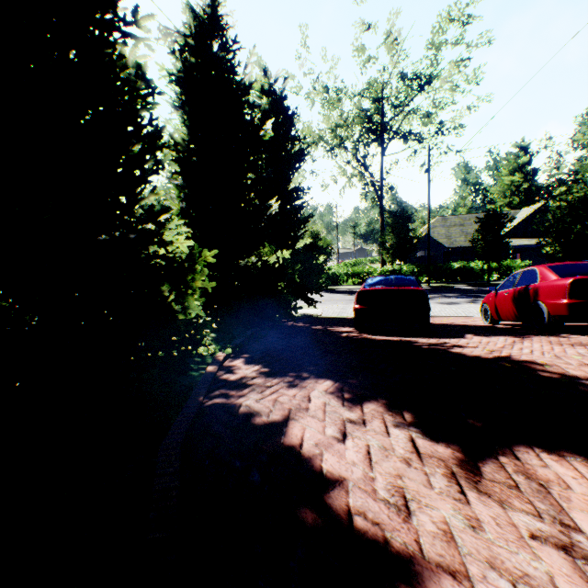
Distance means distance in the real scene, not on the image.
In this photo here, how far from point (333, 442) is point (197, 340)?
139 inches

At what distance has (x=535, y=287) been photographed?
6.71 meters

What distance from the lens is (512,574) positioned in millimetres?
1499

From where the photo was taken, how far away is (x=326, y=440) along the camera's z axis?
268 centimetres

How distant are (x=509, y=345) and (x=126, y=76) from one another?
819 cm

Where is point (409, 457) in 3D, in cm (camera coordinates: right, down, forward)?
(94, 133, 240)

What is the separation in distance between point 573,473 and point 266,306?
334 inches

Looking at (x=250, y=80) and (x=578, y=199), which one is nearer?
(x=250, y=80)

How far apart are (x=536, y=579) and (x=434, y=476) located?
731 mm

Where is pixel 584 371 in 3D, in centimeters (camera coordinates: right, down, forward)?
(373, 100, 377)

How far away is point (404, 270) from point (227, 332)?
83.7 feet

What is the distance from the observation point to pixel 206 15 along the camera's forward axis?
361 inches

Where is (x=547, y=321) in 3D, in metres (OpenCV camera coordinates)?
(5.38, 0.58, 6.25)

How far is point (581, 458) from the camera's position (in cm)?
226

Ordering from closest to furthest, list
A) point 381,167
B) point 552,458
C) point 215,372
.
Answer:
point 552,458
point 215,372
point 381,167

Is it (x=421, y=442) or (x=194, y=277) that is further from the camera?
(x=194, y=277)

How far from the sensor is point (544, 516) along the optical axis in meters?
1.80

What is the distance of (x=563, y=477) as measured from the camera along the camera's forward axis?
210 cm

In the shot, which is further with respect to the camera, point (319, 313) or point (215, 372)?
point (319, 313)

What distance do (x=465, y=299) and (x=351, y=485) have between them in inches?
790

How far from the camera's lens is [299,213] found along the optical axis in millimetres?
15219

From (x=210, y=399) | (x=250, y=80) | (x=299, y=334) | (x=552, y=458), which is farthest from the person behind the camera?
(x=250, y=80)

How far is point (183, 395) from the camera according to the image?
150 inches
